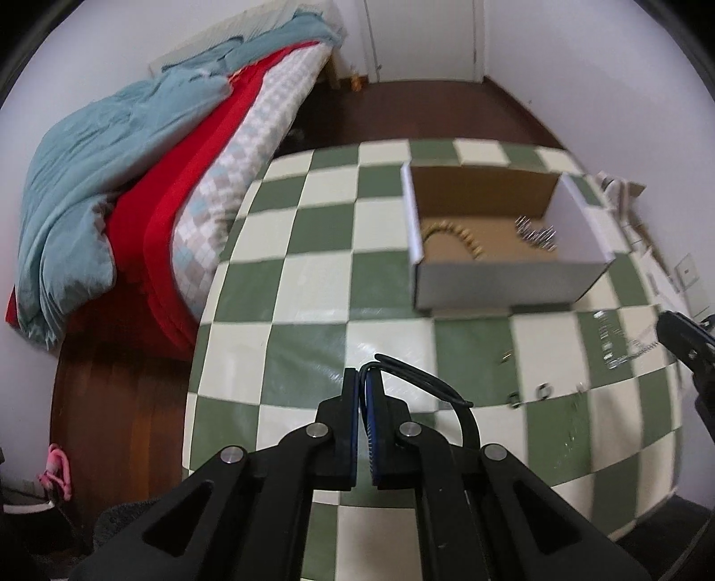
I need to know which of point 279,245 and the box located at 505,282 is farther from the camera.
Point 279,245.
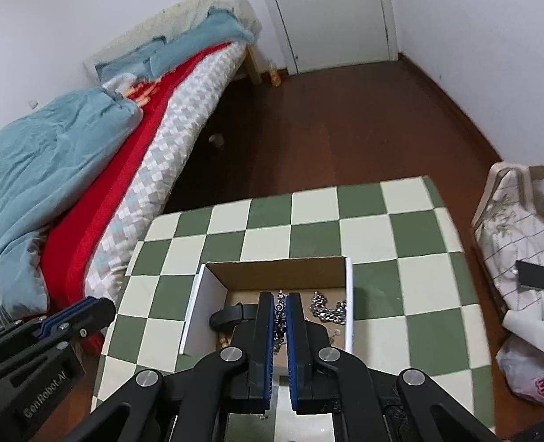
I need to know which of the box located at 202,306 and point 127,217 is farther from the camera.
Point 127,217.
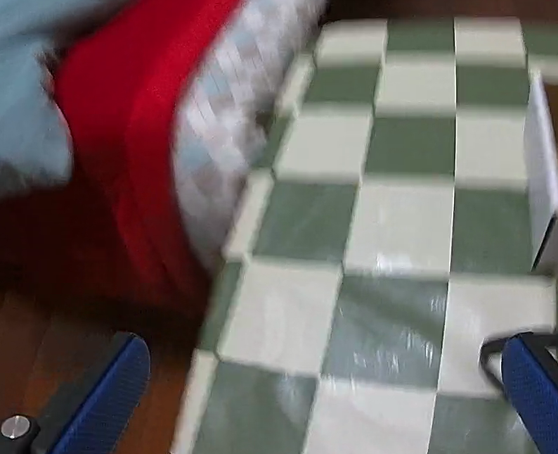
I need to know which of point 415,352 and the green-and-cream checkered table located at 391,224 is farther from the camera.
The green-and-cream checkered table located at 391,224.
